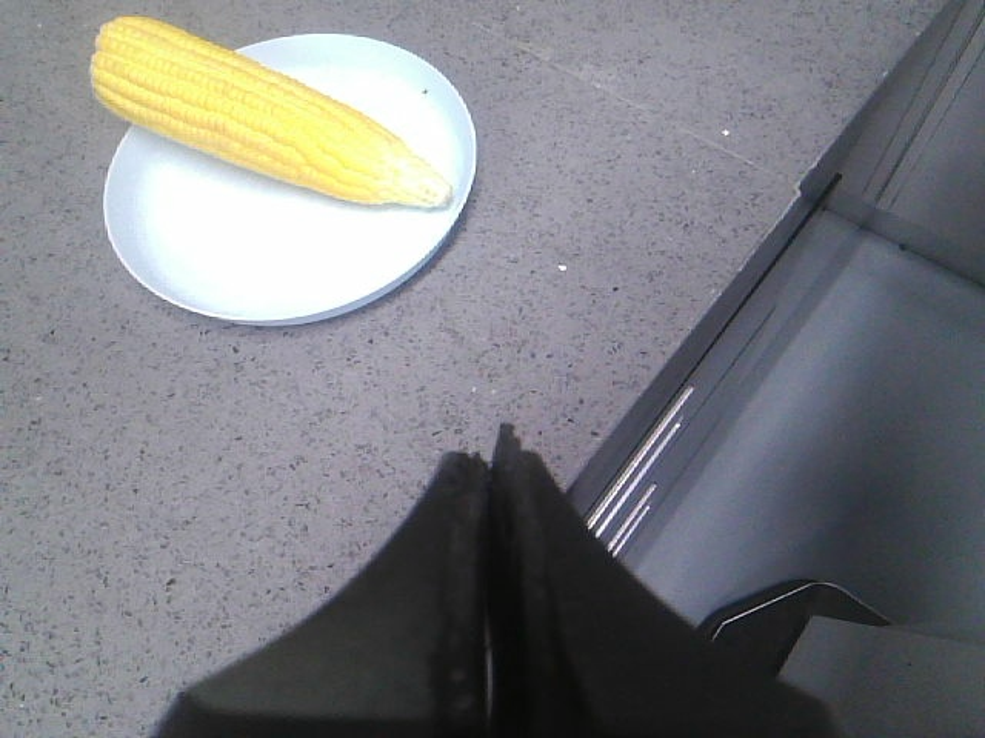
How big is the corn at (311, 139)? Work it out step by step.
Actual size ≈ 18.0 cm
Endpoints: (95, 50), (449, 197)
Size in pixels = sqrt((449 - 95)^2 + (197 - 50)^2) = 383 px
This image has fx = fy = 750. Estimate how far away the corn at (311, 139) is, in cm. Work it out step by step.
Distance = focal length * actual size / size in pixels = 750 * 18.0 / 383 = 35.2 cm
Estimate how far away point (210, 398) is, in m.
0.335
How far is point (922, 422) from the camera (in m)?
1.189
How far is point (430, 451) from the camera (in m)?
0.315
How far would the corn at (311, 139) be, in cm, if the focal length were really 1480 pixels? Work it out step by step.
Distance = focal length * actual size / size in pixels = 1480 * 18.0 / 383 = 69.6 cm
